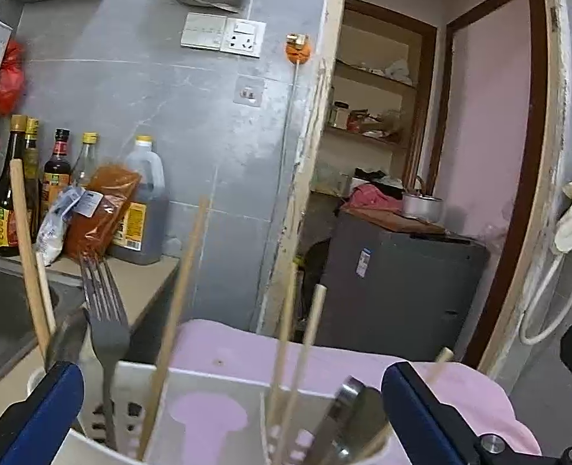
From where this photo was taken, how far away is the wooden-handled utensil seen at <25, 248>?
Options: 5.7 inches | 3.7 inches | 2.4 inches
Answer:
5.7 inches
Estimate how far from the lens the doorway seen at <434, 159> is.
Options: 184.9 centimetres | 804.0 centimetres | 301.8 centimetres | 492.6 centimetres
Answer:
184.9 centimetres
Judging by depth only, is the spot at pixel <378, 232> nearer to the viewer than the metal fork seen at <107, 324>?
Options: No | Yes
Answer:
No
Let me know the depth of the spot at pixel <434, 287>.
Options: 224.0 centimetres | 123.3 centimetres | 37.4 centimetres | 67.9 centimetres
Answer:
123.3 centimetres
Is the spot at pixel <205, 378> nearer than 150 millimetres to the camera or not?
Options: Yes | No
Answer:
No
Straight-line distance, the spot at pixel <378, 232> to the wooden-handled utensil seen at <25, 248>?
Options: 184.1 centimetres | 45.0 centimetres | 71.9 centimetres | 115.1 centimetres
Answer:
115.1 centimetres
